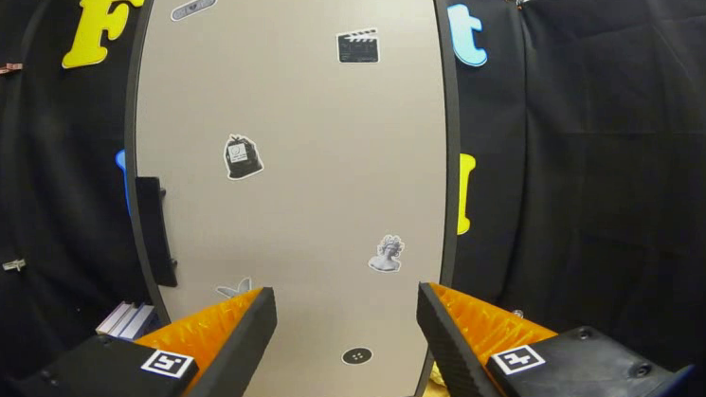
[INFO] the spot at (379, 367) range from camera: 14.7 in
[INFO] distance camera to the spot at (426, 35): 11.0 in
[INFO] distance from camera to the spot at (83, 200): 25.2 in
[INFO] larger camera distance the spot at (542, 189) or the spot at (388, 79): the spot at (542, 189)
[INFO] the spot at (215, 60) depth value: 10.2 in
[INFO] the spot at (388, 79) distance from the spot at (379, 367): 16.5 in
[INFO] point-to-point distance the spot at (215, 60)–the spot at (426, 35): 8.8 in
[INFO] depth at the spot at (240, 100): 10.7 in
